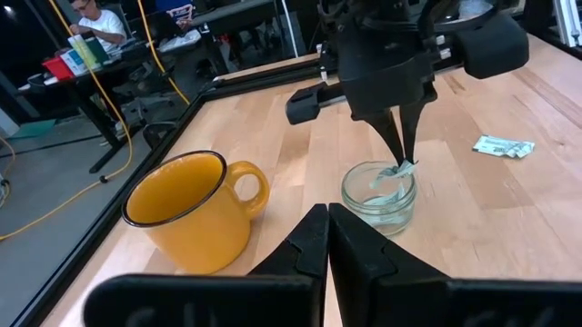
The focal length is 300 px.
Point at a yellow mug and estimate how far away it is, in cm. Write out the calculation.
Pixel: (209, 244)
Edges: (161, 250), (237, 162)
Size in pixels = sqrt((237 - 161)^2 + (250 - 162)^2) = 116 px
Physical size ≈ 11.8 cm
Distance from the camera = focal length * physical size / size in pixels = 300 * 11.8 / 116 = 30.5 cm
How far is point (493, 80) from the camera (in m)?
0.48
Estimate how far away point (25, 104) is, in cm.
423.5
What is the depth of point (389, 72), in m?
0.19
